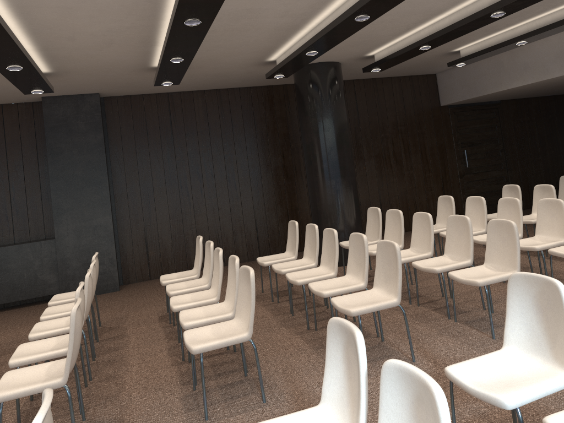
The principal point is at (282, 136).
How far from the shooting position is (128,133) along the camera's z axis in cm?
821

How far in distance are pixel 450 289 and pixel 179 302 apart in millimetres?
2839

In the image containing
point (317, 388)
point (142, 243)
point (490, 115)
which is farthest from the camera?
point (490, 115)

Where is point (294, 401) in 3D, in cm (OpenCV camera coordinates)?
(9, 184, 336)

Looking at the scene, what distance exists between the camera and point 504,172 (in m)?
10.6

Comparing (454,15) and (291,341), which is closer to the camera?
(291,341)

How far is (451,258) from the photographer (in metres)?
5.02

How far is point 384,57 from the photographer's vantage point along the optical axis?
696cm

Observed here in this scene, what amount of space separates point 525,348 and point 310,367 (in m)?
1.83

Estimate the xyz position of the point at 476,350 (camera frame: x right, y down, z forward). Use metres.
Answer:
(1.54, 1.69, 3.81)

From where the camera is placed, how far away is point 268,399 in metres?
3.44

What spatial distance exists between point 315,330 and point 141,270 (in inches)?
170

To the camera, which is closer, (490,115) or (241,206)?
(241,206)

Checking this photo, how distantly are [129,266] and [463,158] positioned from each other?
7025mm

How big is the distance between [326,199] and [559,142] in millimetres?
6851

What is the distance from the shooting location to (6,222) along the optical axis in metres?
7.53

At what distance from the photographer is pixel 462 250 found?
4.94 metres

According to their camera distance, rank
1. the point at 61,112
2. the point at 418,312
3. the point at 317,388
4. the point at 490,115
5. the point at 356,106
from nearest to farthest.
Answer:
the point at 317,388, the point at 418,312, the point at 61,112, the point at 356,106, the point at 490,115

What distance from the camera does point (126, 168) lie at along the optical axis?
815cm

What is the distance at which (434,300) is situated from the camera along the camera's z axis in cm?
517

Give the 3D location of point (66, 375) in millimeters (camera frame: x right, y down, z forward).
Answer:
(-1358, 1509, 3048)

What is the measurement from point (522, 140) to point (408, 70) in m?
3.55

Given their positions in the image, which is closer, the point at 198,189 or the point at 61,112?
the point at 61,112
